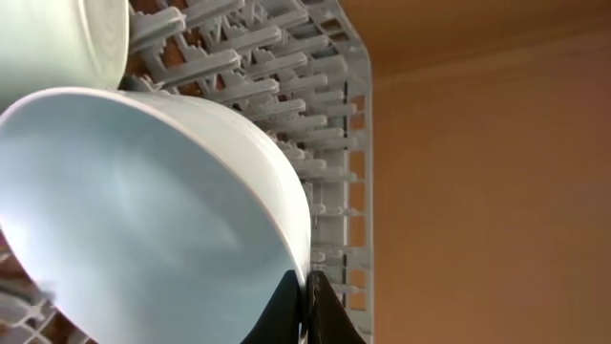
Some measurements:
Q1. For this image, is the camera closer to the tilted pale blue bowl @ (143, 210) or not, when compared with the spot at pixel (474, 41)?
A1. Yes

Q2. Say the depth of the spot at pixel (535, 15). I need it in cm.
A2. 46.5 centimeters

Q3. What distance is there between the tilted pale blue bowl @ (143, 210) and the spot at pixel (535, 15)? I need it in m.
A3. 0.591 meters

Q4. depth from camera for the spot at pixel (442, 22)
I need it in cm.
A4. 47.7 centimeters

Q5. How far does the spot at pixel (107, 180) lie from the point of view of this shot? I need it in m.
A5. 0.135 meters

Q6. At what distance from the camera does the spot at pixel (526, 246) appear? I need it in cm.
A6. 49.9 centimeters

